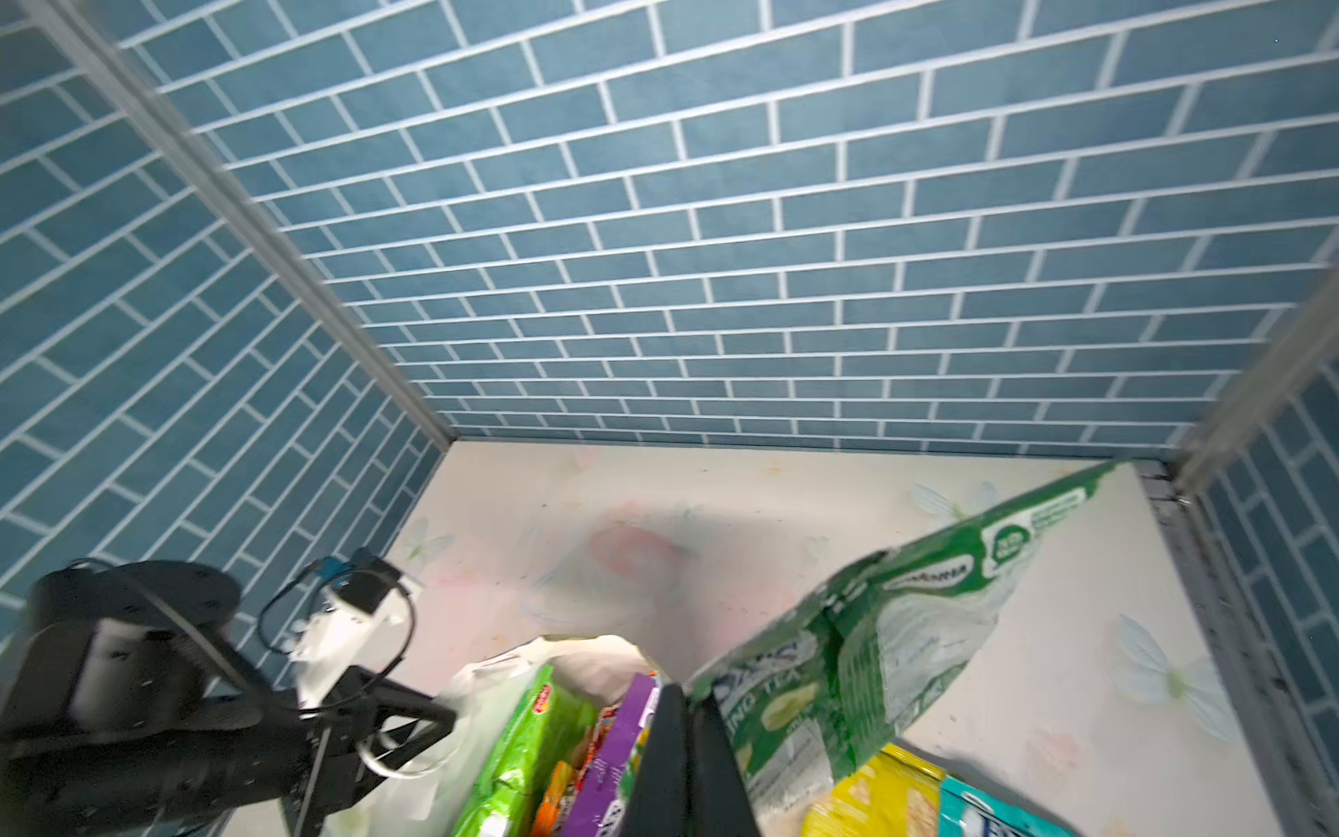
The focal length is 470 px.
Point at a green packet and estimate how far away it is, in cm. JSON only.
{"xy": [551, 722], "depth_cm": 39.3}
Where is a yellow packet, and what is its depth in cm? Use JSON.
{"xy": [886, 800], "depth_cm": 44.9}
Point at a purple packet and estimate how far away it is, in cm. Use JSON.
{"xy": [597, 809], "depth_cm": 35.2}
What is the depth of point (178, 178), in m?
0.576
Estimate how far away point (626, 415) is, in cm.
81.6
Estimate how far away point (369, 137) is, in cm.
53.4
